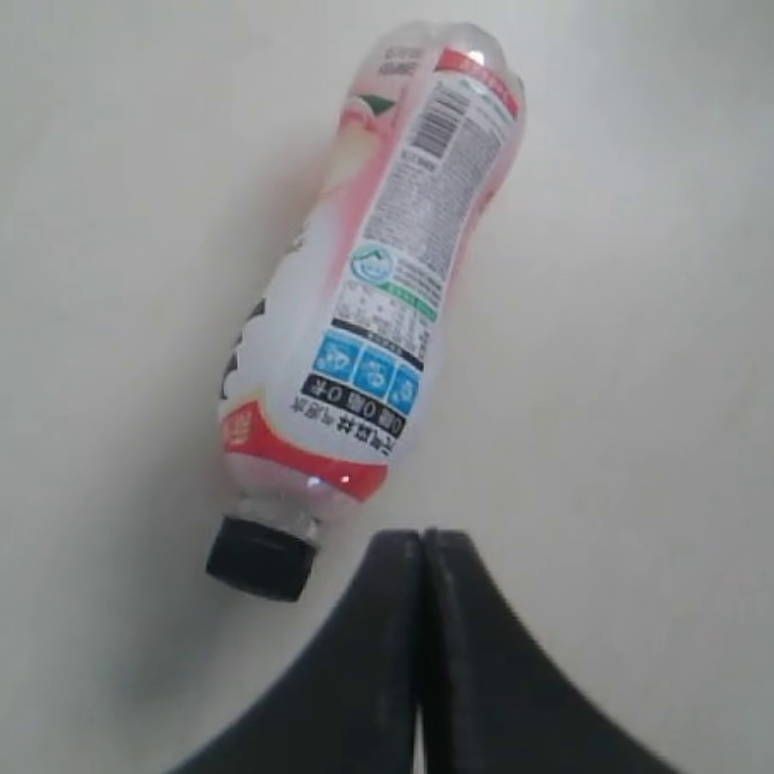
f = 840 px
What gripper opening do I need for the bottle at column 363, row 323?
2 inches

What size is the bottle at column 363, row 323 along its longest edge?
8 inches

Compute the depth of the bottle at column 363, row 323 in camera coordinates.
10 inches

